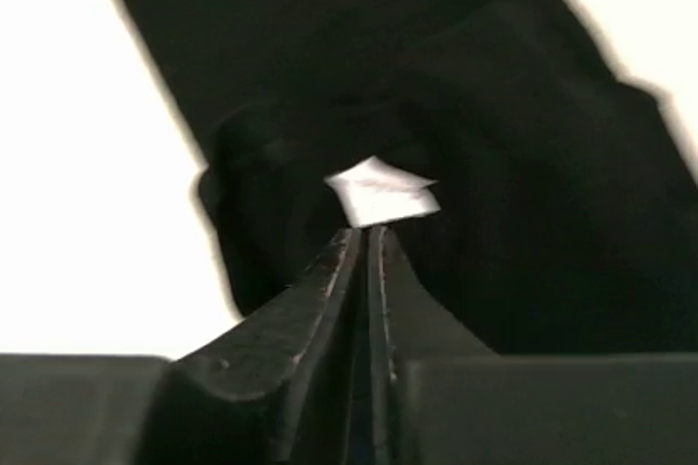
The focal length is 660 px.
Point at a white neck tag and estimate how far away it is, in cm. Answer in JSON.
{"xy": [376, 192], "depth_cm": 27.0}
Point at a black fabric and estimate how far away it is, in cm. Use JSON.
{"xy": [338, 4], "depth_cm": 30.9}
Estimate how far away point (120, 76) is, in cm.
32.8
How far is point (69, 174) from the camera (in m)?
0.318
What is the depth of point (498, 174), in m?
0.269
